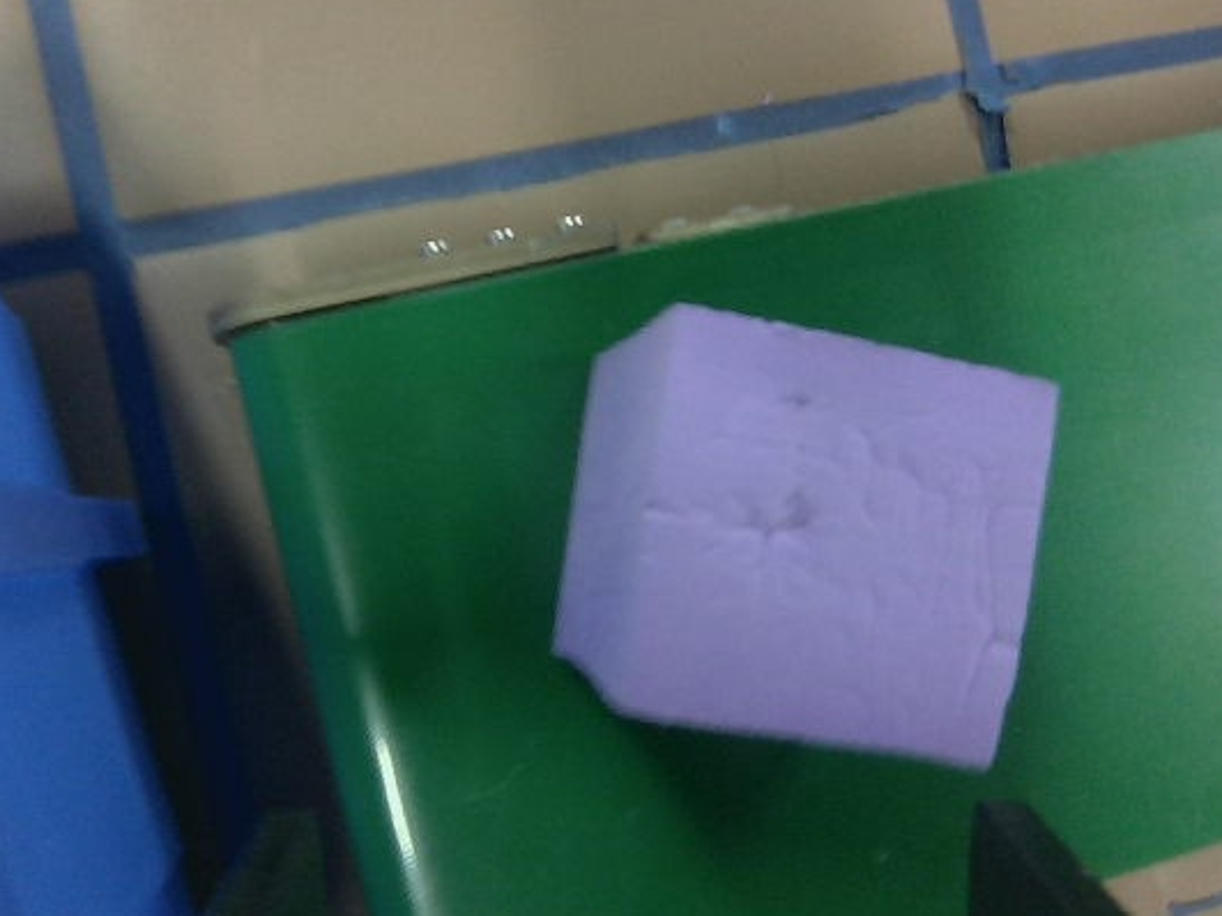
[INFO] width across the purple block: 81 millimetres
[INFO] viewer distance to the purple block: 172 millimetres
